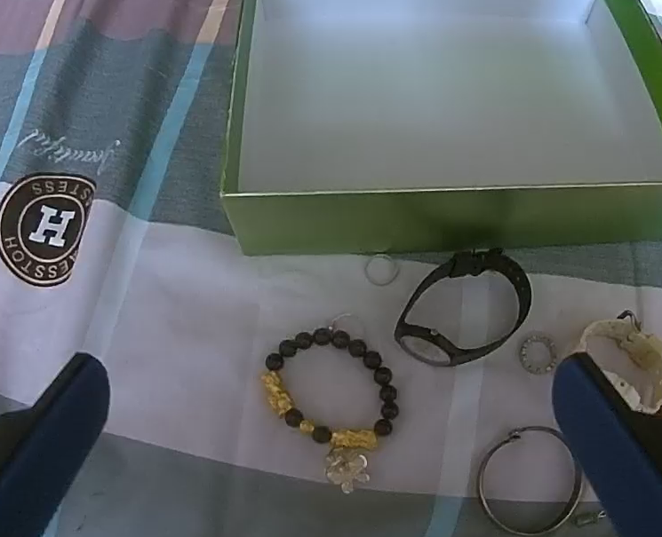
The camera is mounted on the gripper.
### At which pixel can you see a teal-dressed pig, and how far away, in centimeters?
No teal-dressed pig in this image.

### Depth estimate for the striped sheet @ [61, 82], please.
34.6 cm.

### how far the spot at [438, 138] from the black watch @ [462, 306]
11.3 cm.

### Is there a cream watch in view? Write 1 for yes and 0 for no.
1

### Is it the case that the spot at [212, 70] lies farther from the camera than the spot at [253, 338]? Write 1 for yes and 0 for no.
1

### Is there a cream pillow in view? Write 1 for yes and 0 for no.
0

